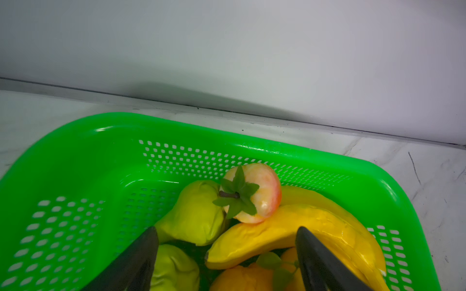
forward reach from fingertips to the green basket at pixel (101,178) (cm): 7
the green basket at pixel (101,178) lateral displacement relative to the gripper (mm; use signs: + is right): -125
